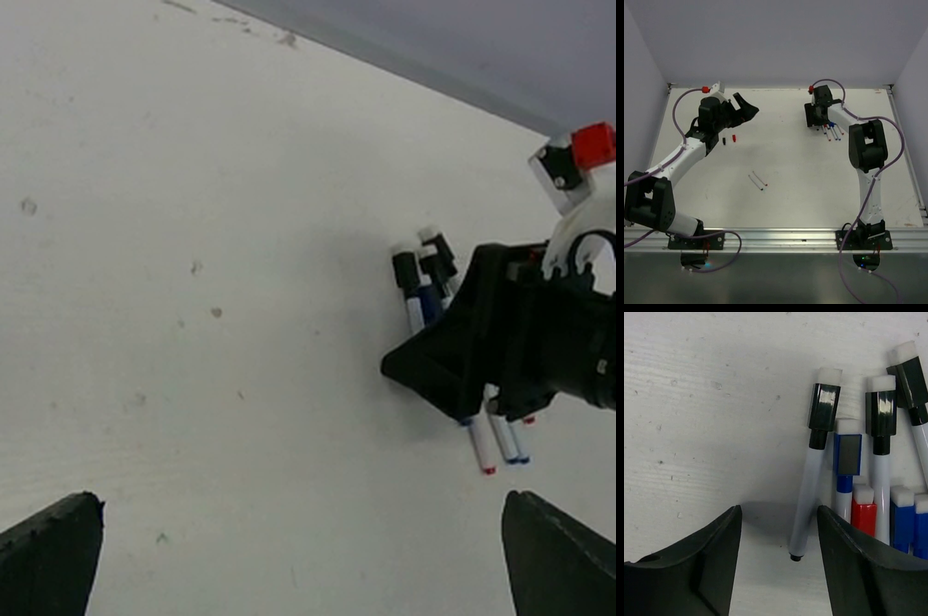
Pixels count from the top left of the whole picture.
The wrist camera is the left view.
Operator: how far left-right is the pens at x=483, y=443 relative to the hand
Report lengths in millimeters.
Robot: right by 108 millimeters
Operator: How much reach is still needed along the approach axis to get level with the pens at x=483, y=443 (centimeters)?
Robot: 24.1 centimeters
